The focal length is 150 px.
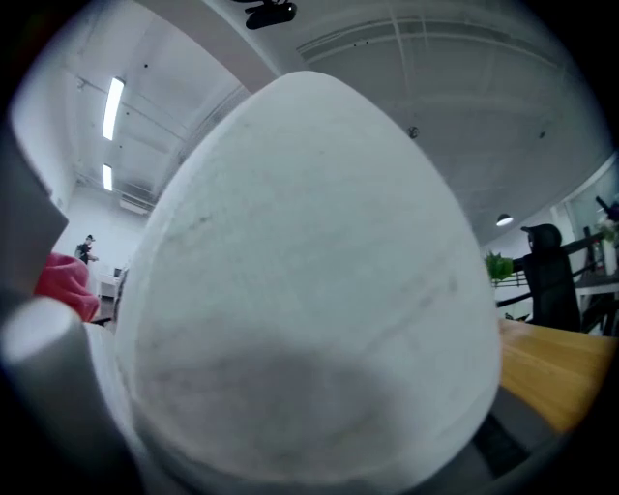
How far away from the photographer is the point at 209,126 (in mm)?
1685
